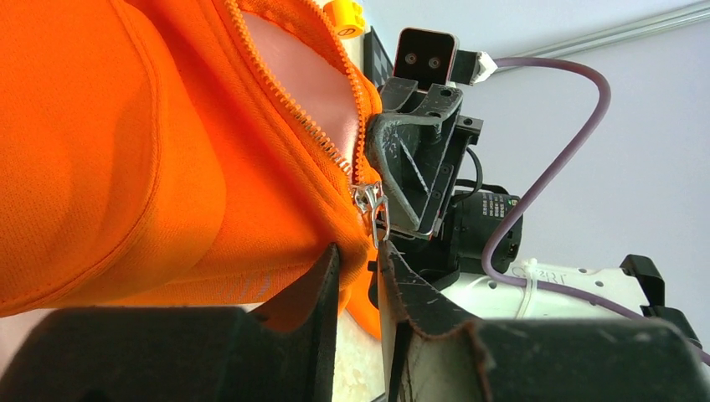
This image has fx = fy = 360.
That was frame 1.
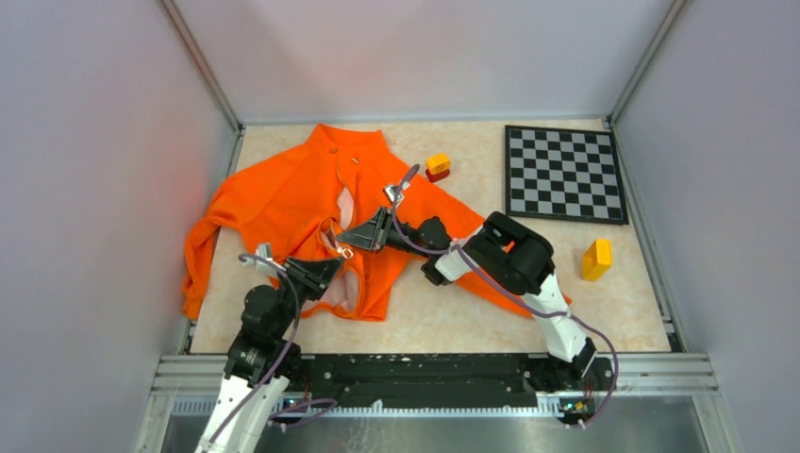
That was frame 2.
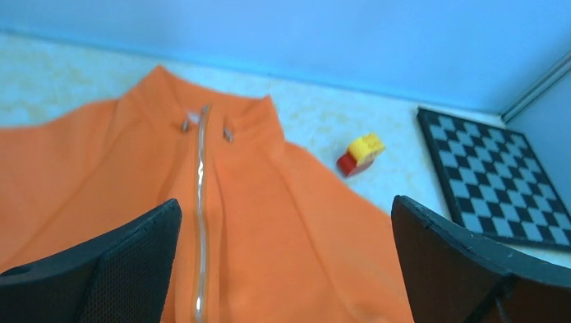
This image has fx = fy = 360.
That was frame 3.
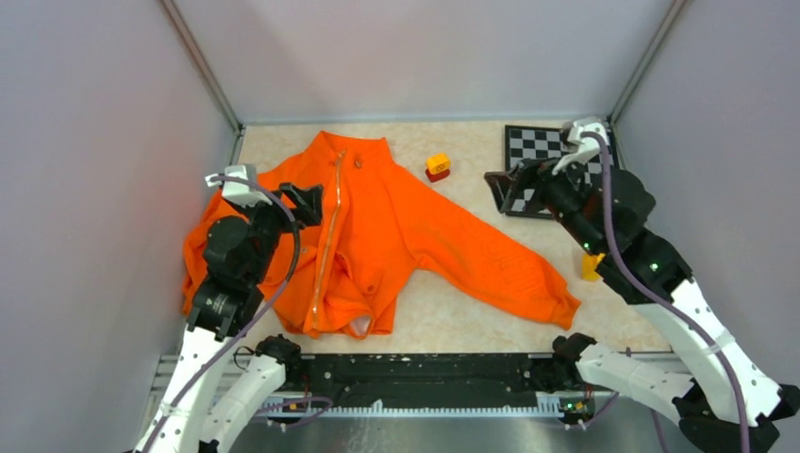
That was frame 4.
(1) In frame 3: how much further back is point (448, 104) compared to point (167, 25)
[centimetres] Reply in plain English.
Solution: The depth of point (448, 104) exceeds that of point (167, 25) by 27.2 centimetres.
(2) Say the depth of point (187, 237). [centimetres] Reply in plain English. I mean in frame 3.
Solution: Point (187, 237) lies at roughly 43.2 centimetres from the camera.
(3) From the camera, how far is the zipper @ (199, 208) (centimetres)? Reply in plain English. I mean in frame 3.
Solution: The z-distance from the camera to the zipper @ (199, 208) is 46.0 centimetres.
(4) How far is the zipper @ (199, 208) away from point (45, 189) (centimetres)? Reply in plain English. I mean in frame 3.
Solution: The distance separating the zipper @ (199, 208) and point (45, 189) is roughly 18.5 centimetres.
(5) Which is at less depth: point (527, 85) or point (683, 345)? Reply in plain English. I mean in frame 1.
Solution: Measured from the camera, the closer of point (527, 85) and point (683, 345) is point (683, 345).
